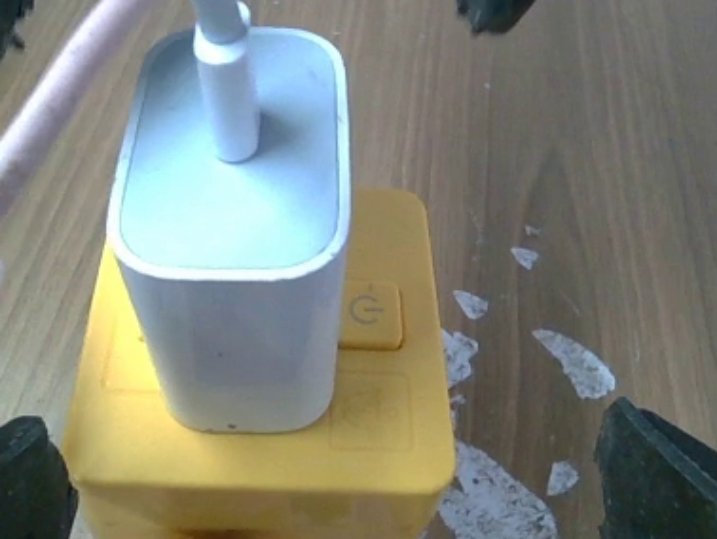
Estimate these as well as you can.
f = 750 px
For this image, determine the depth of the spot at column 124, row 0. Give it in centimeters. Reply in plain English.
The z-distance from the camera to the spot at column 124, row 0 is 6.3 cm.
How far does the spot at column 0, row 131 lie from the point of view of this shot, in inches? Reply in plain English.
In this image, the depth of the spot at column 0, row 131 is roughly 10.4 in.
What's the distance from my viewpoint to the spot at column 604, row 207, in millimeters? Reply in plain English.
Looking through the camera, the spot at column 604, row 207 is about 262 mm away.
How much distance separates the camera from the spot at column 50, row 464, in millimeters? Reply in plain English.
The spot at column 50, row 464 lies at roughly 93 mm from the camera.
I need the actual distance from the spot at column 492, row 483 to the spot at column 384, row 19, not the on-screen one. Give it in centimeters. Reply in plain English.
The vector from the spot at column 492, row 483 to the spot at column 384, row 19 has a length of 19.8 cm.
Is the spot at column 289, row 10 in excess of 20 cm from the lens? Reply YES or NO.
YES
